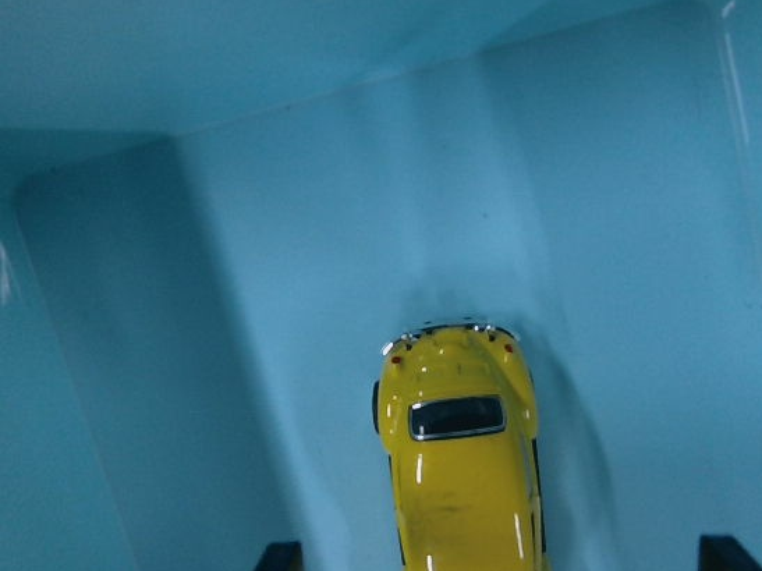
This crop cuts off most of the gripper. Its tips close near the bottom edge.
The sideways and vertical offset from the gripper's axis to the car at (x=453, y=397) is 0.4 inches to the left and 1.5 inches up.
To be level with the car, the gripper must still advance 0.5 inches.
